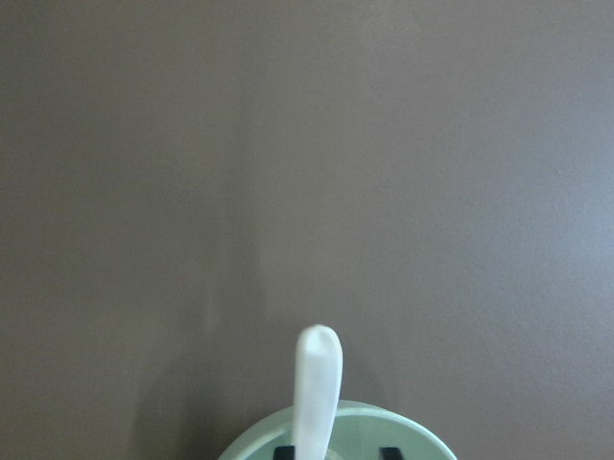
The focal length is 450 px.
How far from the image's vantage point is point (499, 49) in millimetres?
273

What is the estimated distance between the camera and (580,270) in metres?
0.289

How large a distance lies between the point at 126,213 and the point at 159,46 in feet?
0.274

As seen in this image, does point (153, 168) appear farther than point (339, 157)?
No

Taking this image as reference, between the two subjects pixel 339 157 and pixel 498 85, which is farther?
pixel 498 85

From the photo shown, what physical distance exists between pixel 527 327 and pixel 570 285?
4.2 cm

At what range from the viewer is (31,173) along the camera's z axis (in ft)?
0.666

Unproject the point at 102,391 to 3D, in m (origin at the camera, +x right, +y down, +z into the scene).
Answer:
(-0.097, 0.075, 0.211)

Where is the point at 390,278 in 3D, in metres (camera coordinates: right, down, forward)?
(0.047, 0.026, 0.251)

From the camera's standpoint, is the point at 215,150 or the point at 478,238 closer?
the point at 215,150

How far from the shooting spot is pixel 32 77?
20.3cm

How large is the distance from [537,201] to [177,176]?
21.7cm

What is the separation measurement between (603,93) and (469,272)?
157 millimetres

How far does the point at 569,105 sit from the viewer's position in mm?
288

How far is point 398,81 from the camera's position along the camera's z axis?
0.253m

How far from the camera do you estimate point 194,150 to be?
223 mm

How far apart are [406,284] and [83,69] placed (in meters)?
0.198

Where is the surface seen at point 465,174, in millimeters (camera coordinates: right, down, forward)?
(94, -34, 266)

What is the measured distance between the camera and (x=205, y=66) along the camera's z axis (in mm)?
224

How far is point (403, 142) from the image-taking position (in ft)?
0.834

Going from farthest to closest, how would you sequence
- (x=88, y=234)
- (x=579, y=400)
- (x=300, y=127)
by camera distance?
(x=579, y=400)
(x=300, y=127)
(x=88, y=234)

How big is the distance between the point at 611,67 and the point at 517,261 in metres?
0.151

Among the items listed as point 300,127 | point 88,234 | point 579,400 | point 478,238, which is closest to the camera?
point 88,234
